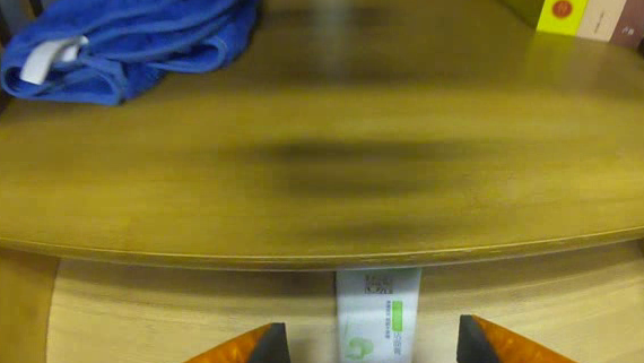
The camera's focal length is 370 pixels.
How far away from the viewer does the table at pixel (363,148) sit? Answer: roughly 15.2 centimetres
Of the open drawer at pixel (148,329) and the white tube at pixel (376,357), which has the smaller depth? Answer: the white tube
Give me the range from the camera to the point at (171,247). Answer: roughly 12.6 centimetres
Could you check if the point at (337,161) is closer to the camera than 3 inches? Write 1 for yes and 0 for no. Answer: 0
